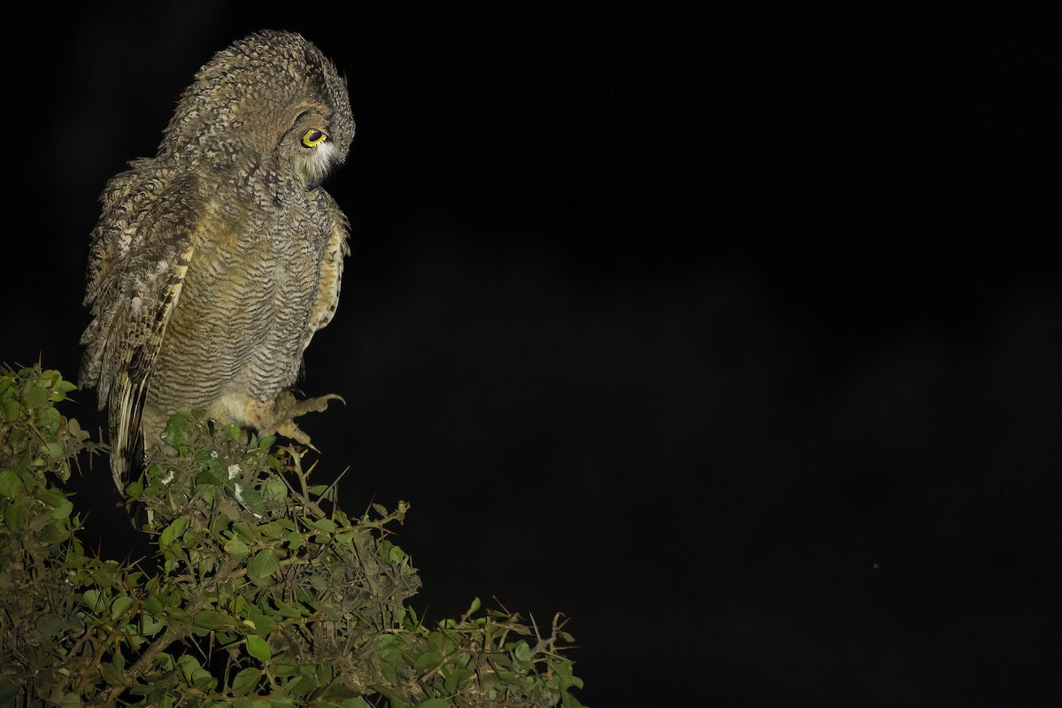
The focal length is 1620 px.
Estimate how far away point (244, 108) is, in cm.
144.4
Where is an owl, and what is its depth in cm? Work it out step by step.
Pixel: (219, 250)
Edges: (121, 486), (296, 34)
Span in pixels = √((296 - 121)² + (486 - 34)²) = 485 px
Actual span ≈ 45.0 cm
Depth = focal length · actual span / span in pixels = 1620 · 45.0 / 485 = 150.3 cm
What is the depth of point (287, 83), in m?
1.42
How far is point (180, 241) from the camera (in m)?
1.48
